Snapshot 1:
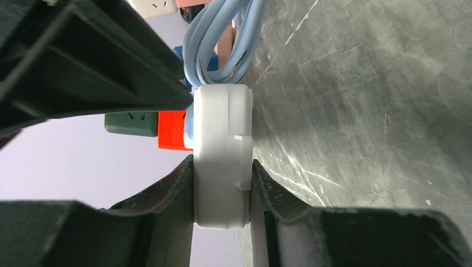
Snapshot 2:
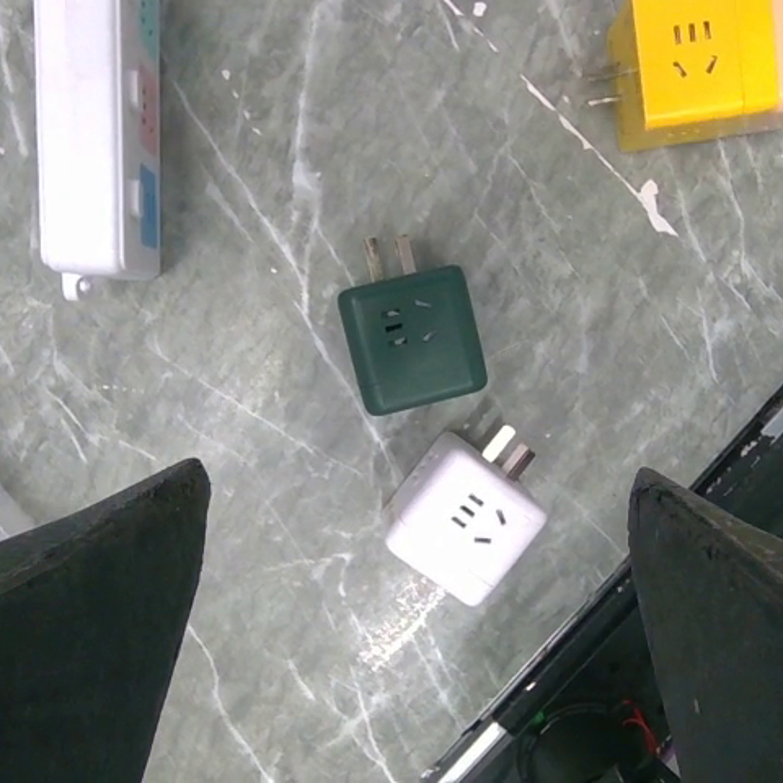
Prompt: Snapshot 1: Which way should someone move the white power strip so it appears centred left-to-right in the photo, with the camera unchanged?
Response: right

